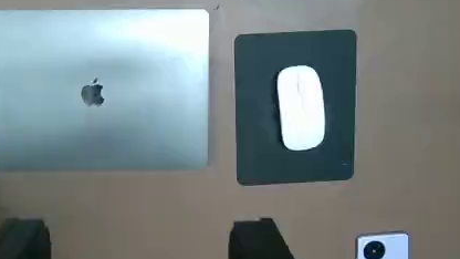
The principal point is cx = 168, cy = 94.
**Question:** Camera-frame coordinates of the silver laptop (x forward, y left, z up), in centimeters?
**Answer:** (56.0, 9.9, 0.5)

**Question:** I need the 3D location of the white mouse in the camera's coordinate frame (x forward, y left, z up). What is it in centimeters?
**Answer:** (55.1, -17.0, -1.9)

